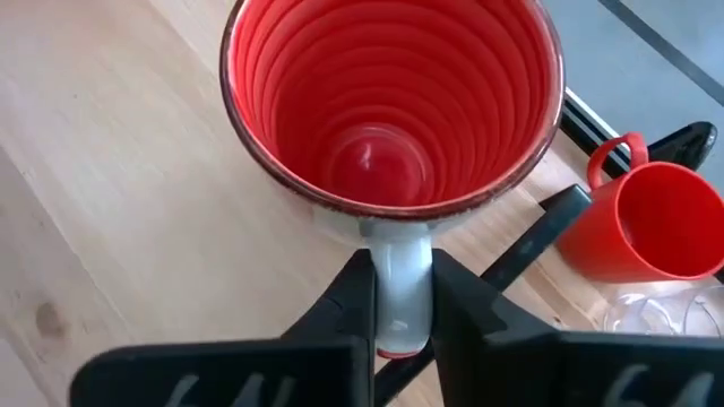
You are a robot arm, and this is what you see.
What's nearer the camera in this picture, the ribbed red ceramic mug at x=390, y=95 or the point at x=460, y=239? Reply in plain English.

Of the ribbed red ceramic mug at x=390, y=95 and the point at x=460, y=239, nearest the camera position is the ribbed red ceramic mug at x=390, y=95.

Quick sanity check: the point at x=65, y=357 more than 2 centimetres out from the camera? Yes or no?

yes

